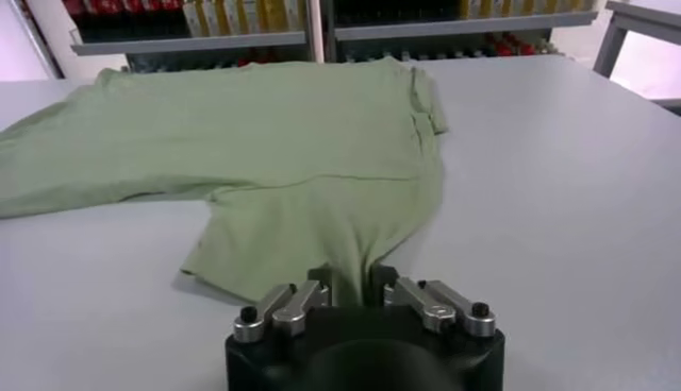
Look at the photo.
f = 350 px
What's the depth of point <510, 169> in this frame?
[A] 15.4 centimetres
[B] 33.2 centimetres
B
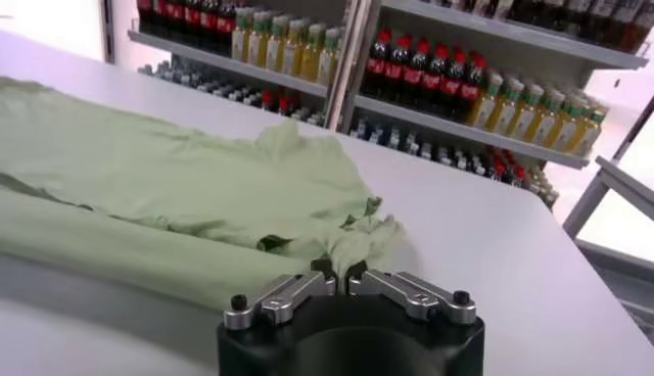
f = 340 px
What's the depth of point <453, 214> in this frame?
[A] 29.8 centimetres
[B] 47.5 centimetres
B
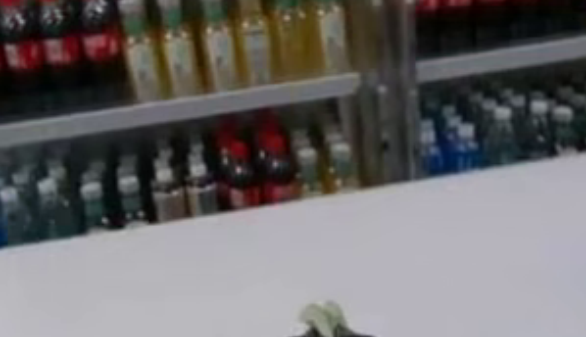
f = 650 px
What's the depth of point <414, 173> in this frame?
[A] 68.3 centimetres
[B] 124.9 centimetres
B
